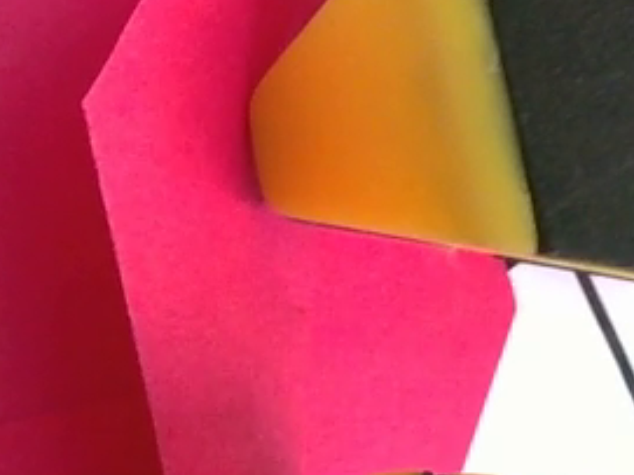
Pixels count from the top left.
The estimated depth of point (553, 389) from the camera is 16.1 centimeters.
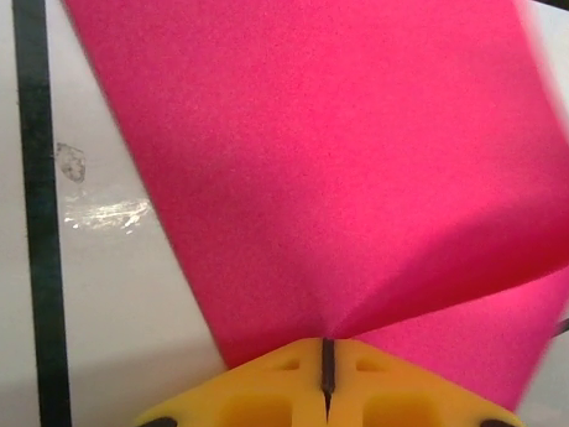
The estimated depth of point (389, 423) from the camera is 7.4 centimeters.
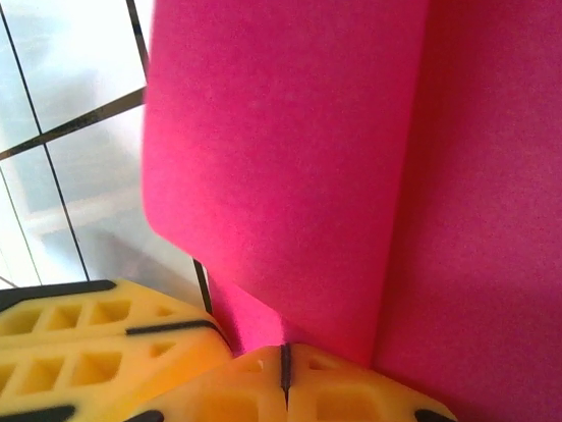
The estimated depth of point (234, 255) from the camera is 9.3 centimeters.
